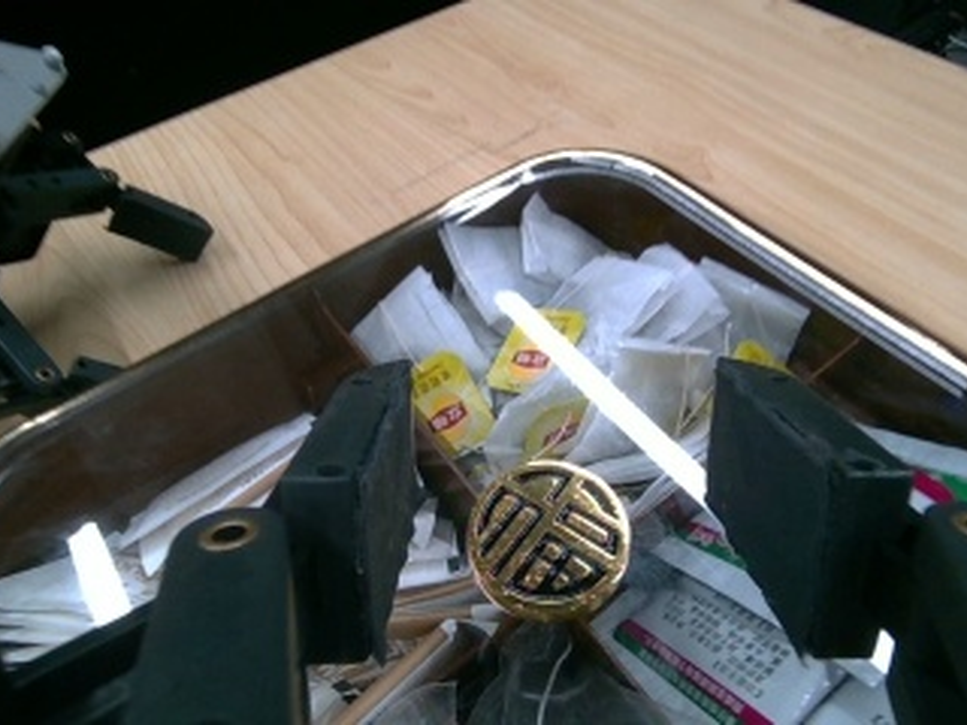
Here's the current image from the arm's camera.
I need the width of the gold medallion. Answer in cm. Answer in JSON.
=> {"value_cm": 3.2}
